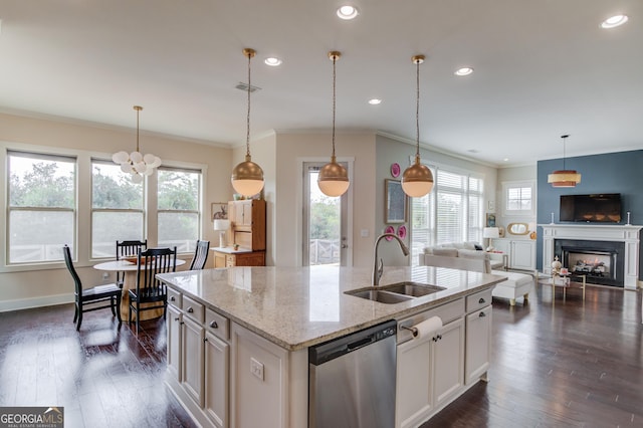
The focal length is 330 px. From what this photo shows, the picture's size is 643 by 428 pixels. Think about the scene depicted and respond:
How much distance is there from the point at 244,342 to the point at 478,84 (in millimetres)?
3529

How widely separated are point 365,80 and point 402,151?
273cm

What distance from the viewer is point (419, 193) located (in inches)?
115

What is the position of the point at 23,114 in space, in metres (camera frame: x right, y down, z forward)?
(-4.29, -1.44, 4.74)

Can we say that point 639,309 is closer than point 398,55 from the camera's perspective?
No

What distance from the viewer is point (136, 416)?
2348 mm

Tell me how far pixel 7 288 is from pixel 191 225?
271cm

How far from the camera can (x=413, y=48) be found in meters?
2.85

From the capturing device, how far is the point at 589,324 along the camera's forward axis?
441 centimetres

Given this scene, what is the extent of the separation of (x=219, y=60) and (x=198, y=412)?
2919 millimetres

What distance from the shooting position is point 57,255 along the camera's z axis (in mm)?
5051

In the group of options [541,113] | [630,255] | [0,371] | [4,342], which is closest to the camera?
[0,371]

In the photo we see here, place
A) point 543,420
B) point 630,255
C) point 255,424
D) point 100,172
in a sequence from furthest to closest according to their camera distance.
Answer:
point 630,255
point 100,172
point 543,420
point 255,424

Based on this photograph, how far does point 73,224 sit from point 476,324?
577 centimetres

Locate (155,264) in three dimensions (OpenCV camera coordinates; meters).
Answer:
(-2.07, 0.63, 4.09)

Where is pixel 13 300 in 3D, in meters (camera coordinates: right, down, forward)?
(-4.43, 1.25, 4.73)

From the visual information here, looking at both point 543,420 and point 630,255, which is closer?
point 543,420

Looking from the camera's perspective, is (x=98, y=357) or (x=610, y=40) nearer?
(x=610, y=40)

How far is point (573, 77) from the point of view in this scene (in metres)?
3.39

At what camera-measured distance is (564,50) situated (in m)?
2.84

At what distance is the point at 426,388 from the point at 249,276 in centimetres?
160

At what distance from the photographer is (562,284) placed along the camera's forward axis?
5527 mm

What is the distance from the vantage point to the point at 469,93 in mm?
3891
